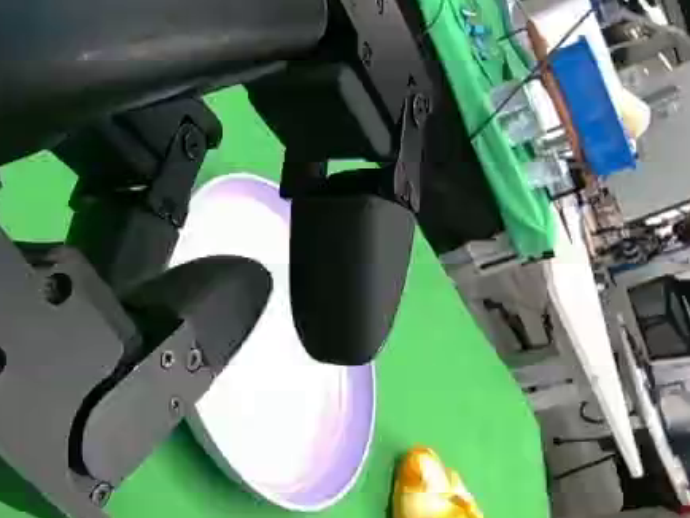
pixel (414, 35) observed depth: 90.6 cm.
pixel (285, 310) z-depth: 41.4 cm.
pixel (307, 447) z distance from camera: 38.4 cm.
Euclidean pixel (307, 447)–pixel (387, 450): 11.3 cm.
